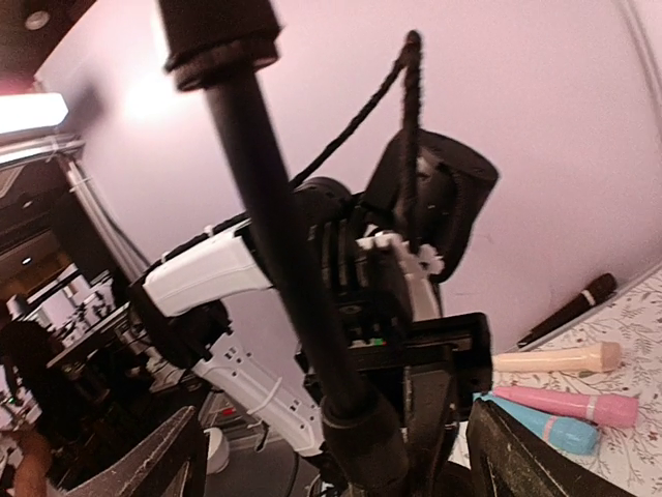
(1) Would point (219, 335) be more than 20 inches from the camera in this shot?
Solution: no
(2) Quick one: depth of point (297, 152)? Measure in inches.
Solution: 20.8 inches.
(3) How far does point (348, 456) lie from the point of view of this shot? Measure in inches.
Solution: I'd estimate 3.8 inches.
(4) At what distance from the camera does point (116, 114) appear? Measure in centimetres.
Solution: Looks like 51.4 centimetres.
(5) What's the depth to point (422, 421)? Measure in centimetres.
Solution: About 13.2 centimetres from the camera.
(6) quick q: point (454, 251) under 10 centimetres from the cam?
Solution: no
